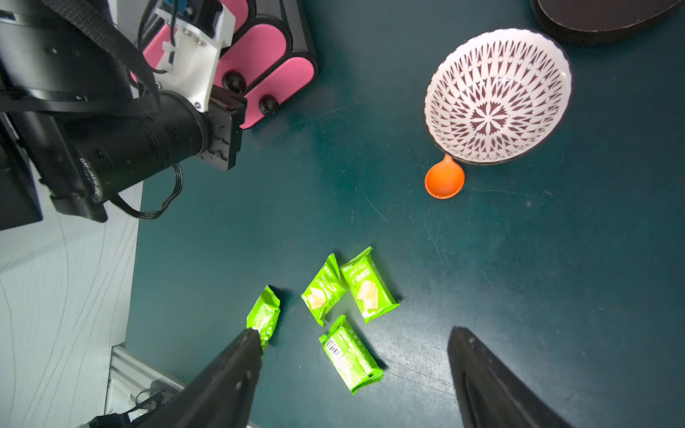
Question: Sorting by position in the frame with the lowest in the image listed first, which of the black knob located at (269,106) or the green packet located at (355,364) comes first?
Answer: the green packet

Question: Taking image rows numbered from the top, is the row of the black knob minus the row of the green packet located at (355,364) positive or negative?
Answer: negative

